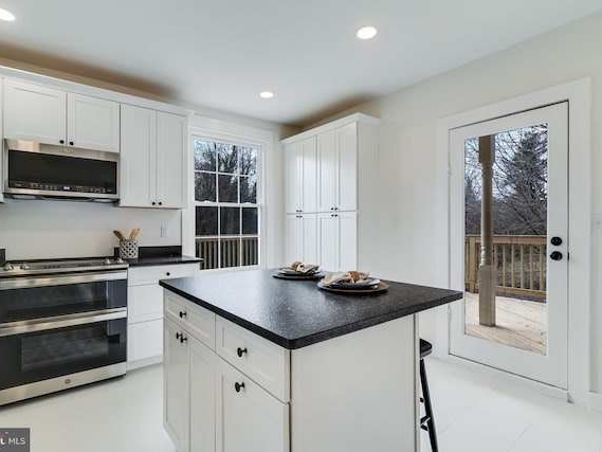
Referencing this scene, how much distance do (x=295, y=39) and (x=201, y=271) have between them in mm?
2637

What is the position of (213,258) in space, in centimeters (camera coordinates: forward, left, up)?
(396, 107, -40)

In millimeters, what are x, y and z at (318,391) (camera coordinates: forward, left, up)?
(1040, -56, -523)

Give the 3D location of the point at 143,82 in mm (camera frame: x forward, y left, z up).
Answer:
(3136, 1523, 1387)

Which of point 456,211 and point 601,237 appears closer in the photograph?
point 601,237

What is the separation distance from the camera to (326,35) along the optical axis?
2.40 meters

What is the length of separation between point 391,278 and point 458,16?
92.1 inches

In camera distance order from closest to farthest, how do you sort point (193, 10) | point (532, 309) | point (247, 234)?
point (193, 10) < point (532, 309) < point (247, 234)

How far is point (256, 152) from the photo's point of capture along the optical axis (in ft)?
14.2

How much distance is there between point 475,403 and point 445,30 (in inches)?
104

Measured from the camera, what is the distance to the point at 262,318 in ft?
3.67

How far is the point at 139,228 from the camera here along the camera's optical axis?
131 inches

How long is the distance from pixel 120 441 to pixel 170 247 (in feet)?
6.51

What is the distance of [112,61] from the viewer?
275cm

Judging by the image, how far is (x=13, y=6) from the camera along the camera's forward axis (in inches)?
80.6

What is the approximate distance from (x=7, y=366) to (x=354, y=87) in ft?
12.0

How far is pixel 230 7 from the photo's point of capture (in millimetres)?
2098

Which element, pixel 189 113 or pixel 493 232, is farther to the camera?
pixel 189 113

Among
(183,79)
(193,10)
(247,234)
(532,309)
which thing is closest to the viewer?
(193,10)

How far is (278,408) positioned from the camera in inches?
39.1

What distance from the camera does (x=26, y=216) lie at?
9.08ft

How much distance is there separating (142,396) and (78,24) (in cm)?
269

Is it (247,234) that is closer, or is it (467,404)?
(467,404)
